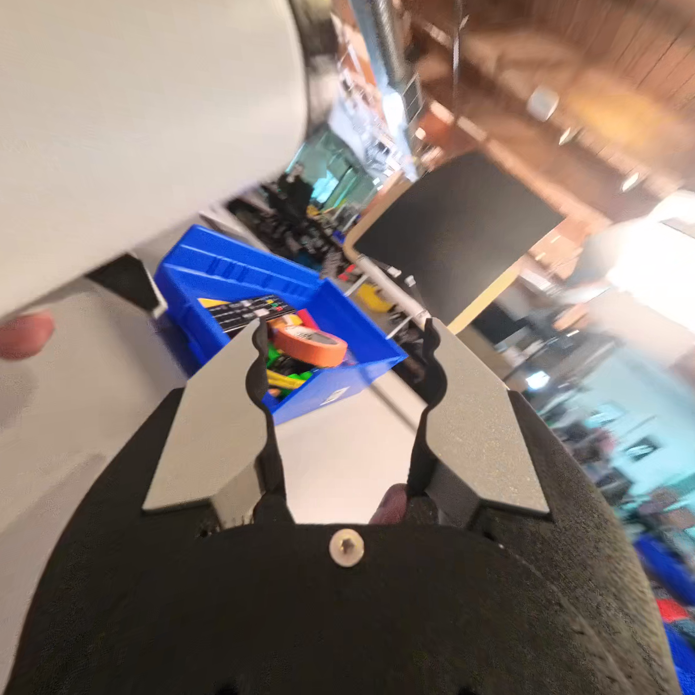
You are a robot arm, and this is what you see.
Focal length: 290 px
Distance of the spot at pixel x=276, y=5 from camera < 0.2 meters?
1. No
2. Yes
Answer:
2
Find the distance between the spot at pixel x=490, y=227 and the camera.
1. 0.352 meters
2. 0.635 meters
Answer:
2
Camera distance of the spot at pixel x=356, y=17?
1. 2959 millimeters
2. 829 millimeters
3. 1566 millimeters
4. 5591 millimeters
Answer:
1
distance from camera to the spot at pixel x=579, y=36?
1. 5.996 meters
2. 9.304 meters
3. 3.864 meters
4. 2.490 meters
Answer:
4
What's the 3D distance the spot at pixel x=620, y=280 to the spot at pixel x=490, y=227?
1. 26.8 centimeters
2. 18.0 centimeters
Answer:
1
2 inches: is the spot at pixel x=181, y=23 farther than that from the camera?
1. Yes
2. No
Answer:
1
